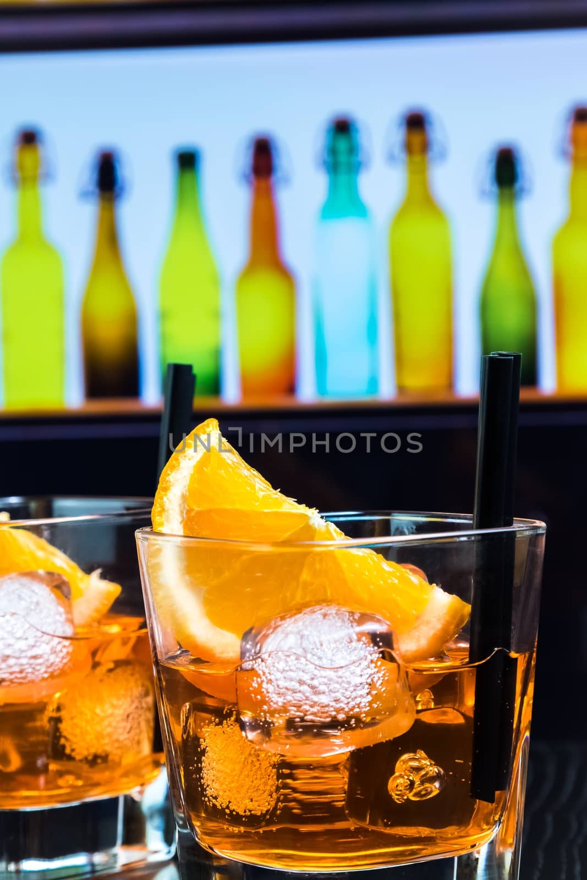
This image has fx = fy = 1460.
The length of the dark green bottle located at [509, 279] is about 0.28 m.
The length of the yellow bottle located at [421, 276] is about 0.31 m.
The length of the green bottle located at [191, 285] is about 0.28 m.
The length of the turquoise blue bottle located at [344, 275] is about 0.31 m.
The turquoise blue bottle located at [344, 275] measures 0.07 m across.
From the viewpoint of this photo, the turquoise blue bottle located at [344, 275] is 1.65 m away.
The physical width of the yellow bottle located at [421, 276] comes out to 0.07 m.
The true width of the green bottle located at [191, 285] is 0.07 m.
